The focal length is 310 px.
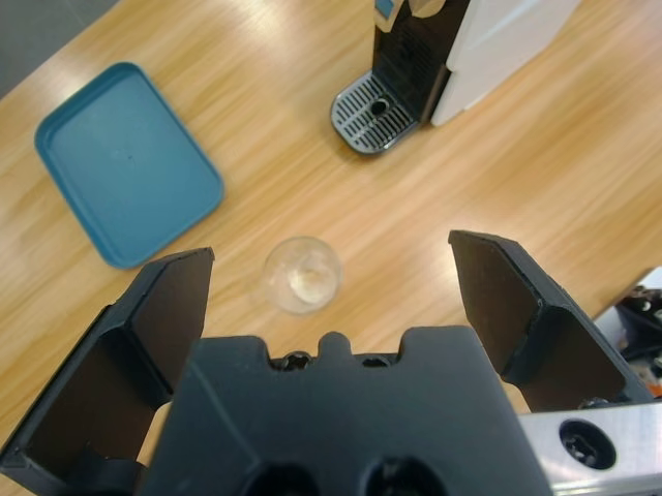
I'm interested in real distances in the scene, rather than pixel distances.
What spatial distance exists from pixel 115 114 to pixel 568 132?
550 millimetres

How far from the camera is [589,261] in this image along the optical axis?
1.104 ft

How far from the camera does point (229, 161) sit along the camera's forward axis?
372 millimetres

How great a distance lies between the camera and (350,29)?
14.90 inches

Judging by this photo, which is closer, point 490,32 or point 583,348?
point 583,348

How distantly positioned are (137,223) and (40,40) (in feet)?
5.771

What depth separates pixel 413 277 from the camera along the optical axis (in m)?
0.347

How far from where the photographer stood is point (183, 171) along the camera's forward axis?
14.63 inches

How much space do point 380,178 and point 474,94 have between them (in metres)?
0.132

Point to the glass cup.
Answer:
(300,275)

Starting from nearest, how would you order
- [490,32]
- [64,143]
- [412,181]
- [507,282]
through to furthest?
1. [507,282]
2. [490,32]
3. [412,181]
4. [64,143]

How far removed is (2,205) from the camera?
1.258 feet

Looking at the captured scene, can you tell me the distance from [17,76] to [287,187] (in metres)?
1.840

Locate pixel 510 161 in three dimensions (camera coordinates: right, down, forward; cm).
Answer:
(19.9, -12.2, 35.2)

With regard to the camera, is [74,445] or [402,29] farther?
[402,29]

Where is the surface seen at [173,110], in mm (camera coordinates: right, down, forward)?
(-204, -196, 380)

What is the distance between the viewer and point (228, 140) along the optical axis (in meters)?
0.375

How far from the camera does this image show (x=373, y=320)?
34.5 centimetres
